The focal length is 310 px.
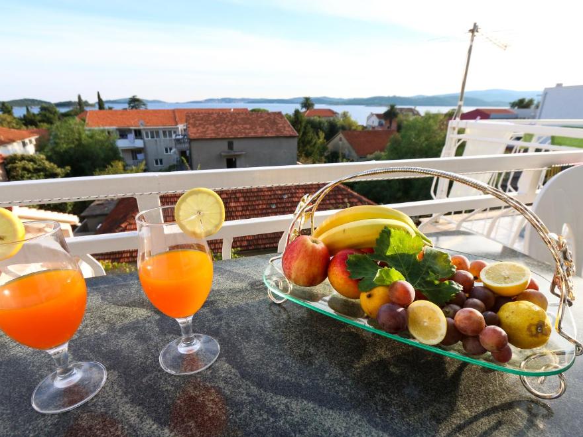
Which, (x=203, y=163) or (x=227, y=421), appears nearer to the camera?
(x=227, y=421)

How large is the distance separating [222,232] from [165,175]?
0.32m

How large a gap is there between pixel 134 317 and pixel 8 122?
42.5m

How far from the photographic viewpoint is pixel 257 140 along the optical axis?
19.8m

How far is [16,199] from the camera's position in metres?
1.04

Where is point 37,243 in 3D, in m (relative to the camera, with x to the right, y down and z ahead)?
(-0.37, 0.04, 0.43)

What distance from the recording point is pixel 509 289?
21.2 inches

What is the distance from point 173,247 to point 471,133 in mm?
4616

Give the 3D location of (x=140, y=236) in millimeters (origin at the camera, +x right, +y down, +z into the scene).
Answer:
(-249, 29, 497)

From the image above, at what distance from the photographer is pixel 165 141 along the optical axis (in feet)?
95.9

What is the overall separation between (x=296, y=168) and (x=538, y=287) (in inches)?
35.8

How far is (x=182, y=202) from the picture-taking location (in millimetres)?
536

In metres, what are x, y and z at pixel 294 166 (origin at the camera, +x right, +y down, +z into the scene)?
(0.01, -0.22, 1.31)

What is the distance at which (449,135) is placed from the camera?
4.14 meters

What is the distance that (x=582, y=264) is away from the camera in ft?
4.16

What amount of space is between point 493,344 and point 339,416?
9.3 inches

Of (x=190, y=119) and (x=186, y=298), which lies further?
(x=190, y=119)

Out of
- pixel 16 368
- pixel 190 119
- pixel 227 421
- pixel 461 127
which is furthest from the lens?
pixel 190 119

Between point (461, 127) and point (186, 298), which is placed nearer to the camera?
point (186, 298)

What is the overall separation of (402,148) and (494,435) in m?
23.9

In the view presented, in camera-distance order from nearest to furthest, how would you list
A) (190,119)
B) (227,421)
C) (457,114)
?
(227,421), (457,114), (190,119)

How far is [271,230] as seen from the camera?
139 centimetres

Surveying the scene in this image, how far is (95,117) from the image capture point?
27.3m
